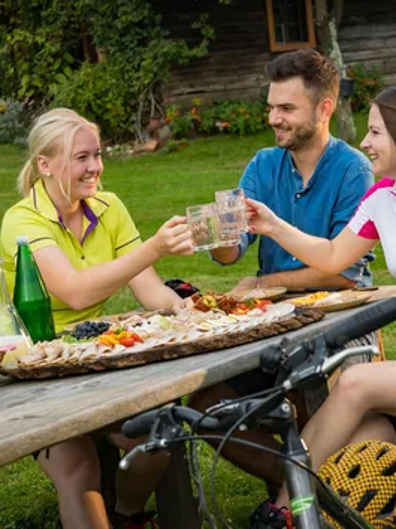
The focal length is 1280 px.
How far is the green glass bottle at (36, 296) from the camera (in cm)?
404.7
